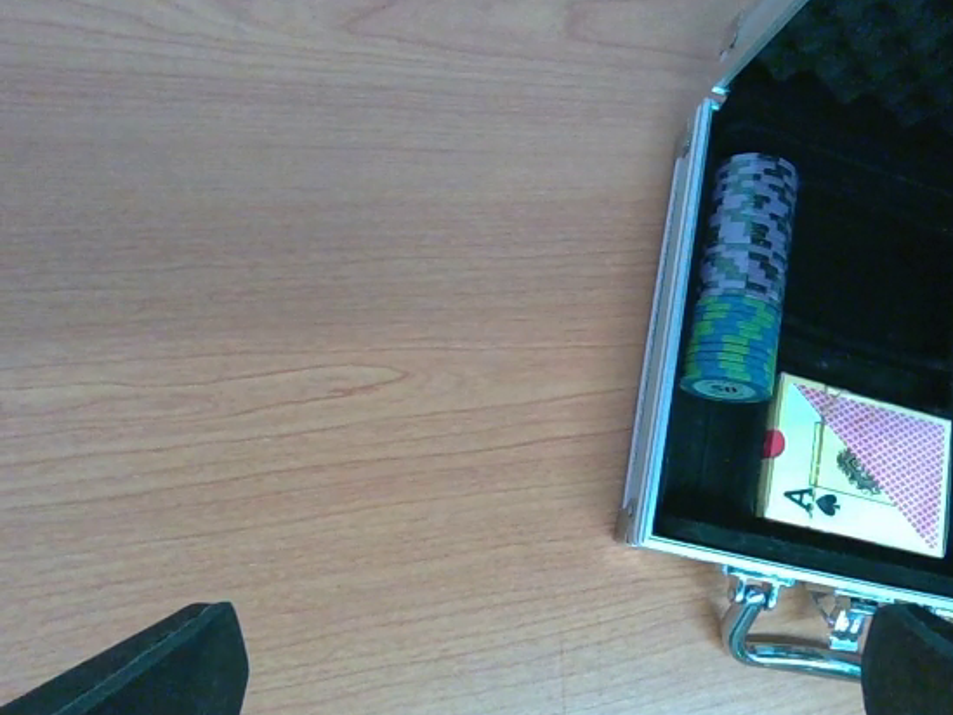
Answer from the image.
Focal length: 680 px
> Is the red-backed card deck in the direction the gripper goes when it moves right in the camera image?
Yes
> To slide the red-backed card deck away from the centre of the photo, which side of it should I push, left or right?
Left
